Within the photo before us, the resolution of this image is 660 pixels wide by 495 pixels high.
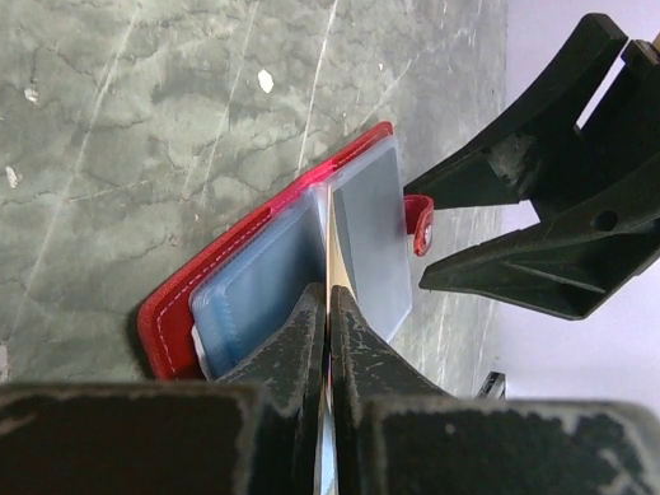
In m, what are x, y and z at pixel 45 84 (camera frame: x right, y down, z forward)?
(-0.053, -0.030, 0.091)

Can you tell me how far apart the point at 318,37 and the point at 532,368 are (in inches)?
22.26

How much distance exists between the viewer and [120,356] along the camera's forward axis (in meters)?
0.110

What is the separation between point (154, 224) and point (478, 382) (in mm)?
449

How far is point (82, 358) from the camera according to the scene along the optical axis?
10.2 centimetres

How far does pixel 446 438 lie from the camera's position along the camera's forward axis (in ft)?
0.119

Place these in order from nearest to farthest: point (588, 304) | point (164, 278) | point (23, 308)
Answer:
point (23, 308) < point (164, 278) < point (588, 304)

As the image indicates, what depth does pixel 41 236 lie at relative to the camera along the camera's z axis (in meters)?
0.093

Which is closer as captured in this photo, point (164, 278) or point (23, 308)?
point (23, 308)

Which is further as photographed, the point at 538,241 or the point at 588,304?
the point at 588,304

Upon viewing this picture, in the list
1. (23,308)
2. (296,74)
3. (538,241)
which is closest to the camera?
(23,308)

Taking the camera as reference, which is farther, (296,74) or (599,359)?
(599,359)

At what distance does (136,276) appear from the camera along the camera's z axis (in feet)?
0.370

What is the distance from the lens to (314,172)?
0.584 feet

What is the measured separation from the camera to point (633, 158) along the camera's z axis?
208 millimetres

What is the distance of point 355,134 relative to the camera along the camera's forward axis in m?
0.212

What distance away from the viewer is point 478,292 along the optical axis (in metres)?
0.228

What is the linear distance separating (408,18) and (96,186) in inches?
8.52

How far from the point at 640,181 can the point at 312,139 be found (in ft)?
0.400

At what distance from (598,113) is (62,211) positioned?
22.3cm

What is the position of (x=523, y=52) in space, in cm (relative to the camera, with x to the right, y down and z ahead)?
(23.5, -23.7, 59.4)

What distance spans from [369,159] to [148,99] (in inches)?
4.50

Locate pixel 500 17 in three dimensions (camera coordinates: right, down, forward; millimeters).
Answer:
(181, -245, 519)
